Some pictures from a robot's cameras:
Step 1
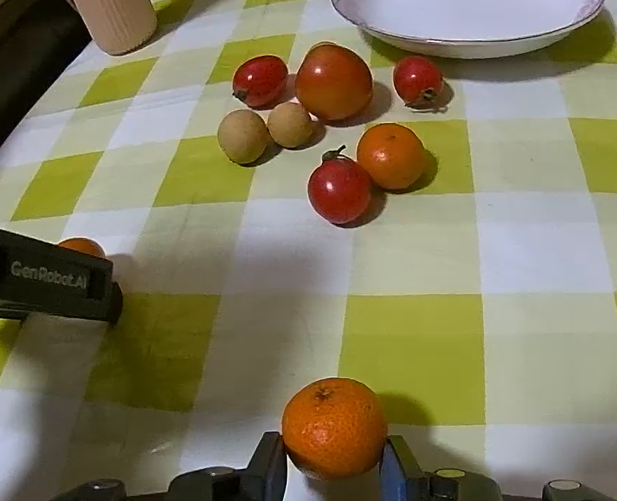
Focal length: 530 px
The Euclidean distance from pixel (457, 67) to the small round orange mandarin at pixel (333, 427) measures 9.9 inches.
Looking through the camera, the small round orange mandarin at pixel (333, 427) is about 5.2 inches away.
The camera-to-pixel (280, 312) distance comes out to 8.8 inches.
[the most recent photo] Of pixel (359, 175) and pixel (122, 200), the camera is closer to pixel (359, 175).
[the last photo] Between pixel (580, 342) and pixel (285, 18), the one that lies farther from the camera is pixel (285, 18).
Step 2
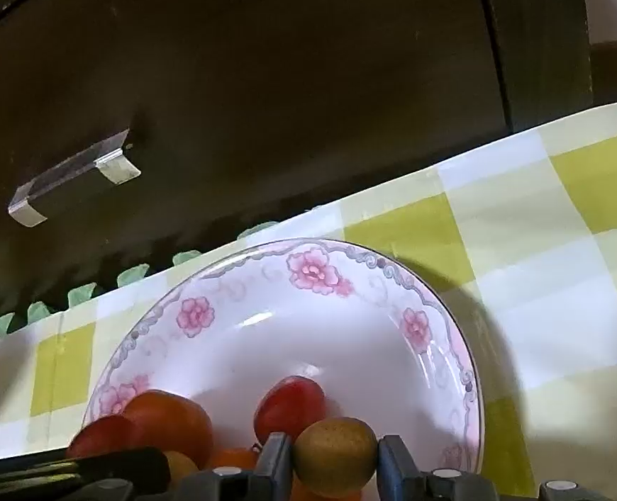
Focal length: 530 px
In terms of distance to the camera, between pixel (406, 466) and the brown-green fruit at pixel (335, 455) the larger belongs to the brown-green fruit at pixel (335, 455).
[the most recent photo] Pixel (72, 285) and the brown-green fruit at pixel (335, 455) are 11.1 inches apart.
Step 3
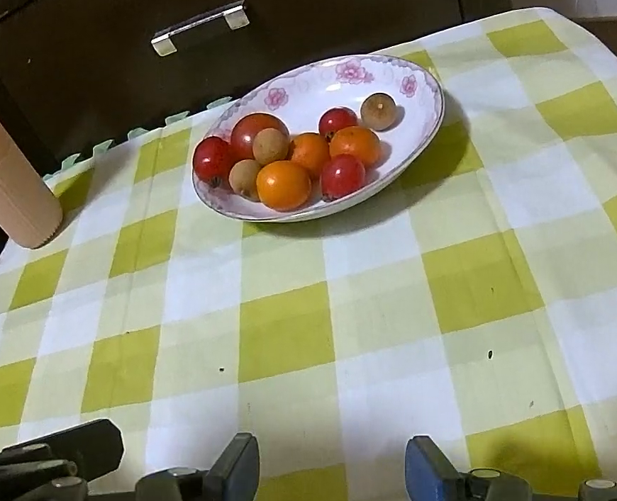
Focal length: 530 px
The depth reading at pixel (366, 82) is 16.2 inches.
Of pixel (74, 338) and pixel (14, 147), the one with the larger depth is pixel (14, 147).
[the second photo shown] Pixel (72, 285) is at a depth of 13.8 inches.
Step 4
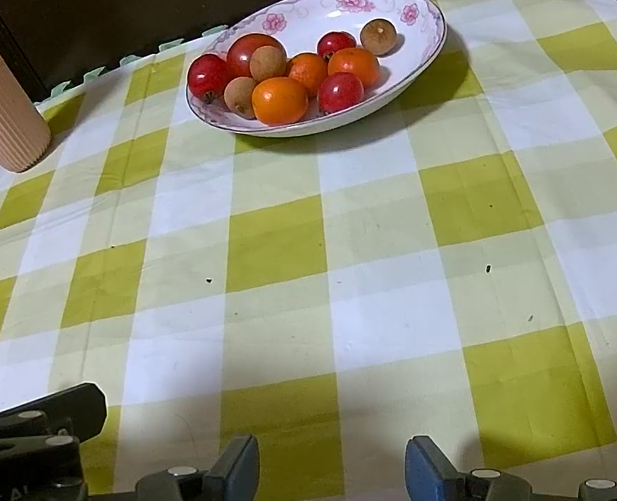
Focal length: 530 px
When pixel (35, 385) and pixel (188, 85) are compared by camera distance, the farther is pixel (188, 85).
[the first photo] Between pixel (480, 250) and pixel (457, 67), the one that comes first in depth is pixel (480, 250).
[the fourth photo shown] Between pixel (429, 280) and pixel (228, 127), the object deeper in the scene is pixel (228, 127).
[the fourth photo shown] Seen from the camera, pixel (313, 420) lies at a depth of 8.8 inches.
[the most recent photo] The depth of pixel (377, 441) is 8.2 inches.
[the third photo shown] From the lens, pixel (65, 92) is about 19.6 inches away.
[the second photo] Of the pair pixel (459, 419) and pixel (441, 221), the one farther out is pixel (441, 221).
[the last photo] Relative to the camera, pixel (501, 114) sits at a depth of 12.0 inches.
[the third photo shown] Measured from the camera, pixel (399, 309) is 11.1 inches away.
